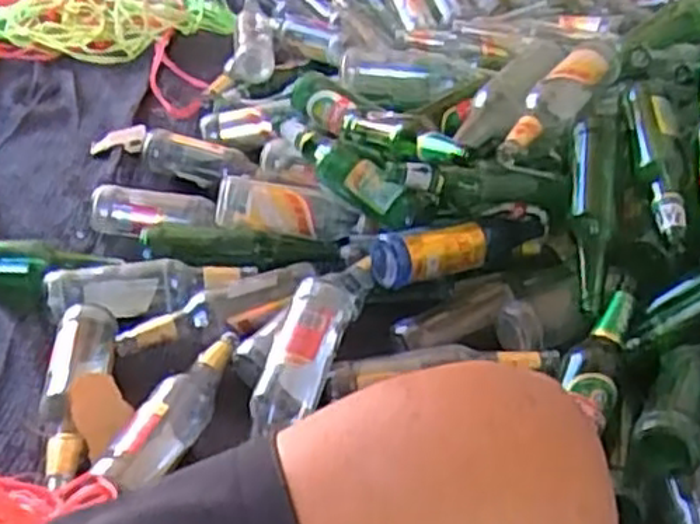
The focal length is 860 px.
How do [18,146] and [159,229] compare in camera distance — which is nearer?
[159,229]

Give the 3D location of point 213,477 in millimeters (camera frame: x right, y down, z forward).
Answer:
(-54, 85, 341)

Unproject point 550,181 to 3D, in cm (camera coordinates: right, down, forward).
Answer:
(25.5, -10.2, 109.6)

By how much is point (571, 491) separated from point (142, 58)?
4.816 ft

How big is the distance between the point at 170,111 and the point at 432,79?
493mm

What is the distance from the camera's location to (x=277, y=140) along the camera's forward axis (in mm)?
1273

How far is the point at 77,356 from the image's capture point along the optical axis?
1.037 metres

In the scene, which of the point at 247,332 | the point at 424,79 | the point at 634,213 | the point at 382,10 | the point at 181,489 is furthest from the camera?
the point at 382,10

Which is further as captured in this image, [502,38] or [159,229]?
[502,38]

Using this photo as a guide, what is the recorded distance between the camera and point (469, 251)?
108.7cm

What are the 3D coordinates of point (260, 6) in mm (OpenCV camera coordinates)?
(-169, -481, 1626)

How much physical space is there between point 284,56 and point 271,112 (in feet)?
0.910

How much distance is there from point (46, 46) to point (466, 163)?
0.988 meters

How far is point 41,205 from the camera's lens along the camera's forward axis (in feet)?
4.342

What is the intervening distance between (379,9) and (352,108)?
0.501m

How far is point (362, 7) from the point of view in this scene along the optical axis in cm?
168.1

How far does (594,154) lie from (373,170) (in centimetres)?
28.9

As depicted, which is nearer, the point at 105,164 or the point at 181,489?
the point at 181,489

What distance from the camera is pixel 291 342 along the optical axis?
3.084 ft

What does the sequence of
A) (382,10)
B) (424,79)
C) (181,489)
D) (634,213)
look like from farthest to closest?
1. (382,10)
2. (424,79)
3. (634,213)
4. (181,489)

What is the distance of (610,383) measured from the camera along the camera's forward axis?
3.053ft

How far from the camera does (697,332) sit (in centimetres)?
100.7

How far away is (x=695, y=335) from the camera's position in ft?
3.307
